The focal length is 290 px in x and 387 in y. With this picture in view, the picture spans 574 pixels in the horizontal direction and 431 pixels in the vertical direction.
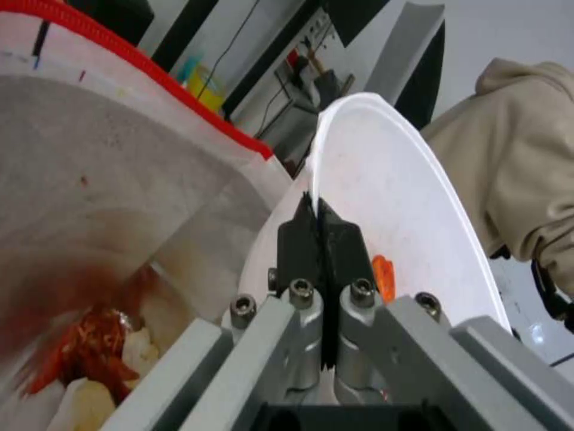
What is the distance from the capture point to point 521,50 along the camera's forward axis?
6.589 ft

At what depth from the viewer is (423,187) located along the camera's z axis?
0.712 feet

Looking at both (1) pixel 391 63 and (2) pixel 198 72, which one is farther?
(1) pixel 391 63

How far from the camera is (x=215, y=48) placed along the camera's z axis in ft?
3.479

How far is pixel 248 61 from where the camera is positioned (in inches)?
50.48

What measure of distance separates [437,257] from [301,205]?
0.140m

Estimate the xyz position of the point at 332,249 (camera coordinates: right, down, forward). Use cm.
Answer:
(1.6, 1.0, 10.7)

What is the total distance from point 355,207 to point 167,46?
2.746ft

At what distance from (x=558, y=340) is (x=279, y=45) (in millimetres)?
2377

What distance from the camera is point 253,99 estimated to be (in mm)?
1668

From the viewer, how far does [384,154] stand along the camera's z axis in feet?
0.684

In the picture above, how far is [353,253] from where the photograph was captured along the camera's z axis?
0.106 metres

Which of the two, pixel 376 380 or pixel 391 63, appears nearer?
pixel 376 380

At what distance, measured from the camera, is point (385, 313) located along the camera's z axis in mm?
78

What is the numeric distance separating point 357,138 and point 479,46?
2.474 m

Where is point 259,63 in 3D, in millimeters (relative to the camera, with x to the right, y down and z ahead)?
(-127, -508, 1304)

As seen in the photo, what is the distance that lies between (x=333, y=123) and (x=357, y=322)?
0.101 metres

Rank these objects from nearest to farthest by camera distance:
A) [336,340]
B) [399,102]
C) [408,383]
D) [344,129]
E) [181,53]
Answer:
[408,383] → [336,340] → [344,129] → [181,53] → [399,102]

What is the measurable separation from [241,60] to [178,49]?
415 millimetres

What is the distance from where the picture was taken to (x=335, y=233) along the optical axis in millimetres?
114

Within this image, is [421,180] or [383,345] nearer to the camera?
[383,345]

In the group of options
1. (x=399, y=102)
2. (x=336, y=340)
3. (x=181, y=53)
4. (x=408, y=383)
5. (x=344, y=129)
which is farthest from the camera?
(x=399, y=102)

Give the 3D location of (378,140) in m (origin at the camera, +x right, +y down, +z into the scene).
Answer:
(0.063, -0.038, 0.202)
